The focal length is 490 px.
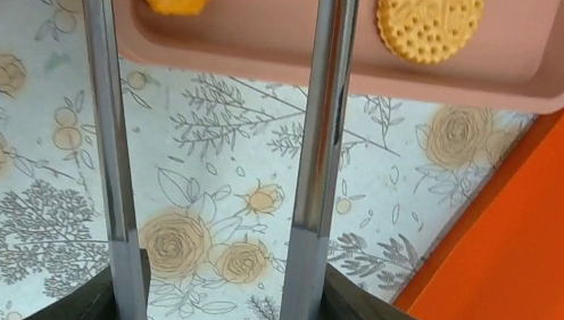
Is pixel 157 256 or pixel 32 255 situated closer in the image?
pixel 32 255

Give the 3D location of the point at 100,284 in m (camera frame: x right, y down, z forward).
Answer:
(-0.042, 0.028, 0.107)

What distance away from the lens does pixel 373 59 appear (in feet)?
0.784

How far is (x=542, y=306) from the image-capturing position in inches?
14.29

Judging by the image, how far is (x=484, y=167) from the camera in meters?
0.306

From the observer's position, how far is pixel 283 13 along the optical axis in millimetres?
220

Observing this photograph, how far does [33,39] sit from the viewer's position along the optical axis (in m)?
0.203

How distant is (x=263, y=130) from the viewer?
25.2 cm

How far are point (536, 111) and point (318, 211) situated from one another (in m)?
0.197

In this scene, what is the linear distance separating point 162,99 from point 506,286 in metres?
0.262

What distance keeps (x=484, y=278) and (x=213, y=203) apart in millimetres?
194

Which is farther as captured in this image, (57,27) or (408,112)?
(408,112)

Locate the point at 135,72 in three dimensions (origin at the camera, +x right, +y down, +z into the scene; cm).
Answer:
(-6.7, -4.0, 22.2)

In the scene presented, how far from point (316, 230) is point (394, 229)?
0.691 ft

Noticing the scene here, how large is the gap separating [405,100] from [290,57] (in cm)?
8.3

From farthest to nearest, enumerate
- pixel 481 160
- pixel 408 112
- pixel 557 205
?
pixel 557 205 > pixel 481 160 > pixel 408 112

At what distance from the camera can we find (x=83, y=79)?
0.706ft

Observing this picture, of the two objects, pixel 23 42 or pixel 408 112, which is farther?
pixel 408 112

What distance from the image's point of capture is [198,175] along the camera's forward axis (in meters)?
0.248

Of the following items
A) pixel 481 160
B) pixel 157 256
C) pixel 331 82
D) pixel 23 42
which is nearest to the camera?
pixel 331 82

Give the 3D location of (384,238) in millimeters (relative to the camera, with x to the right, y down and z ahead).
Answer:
(60, 47, 299)

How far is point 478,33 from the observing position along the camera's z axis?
25.4 cm

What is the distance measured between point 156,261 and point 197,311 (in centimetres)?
4.2
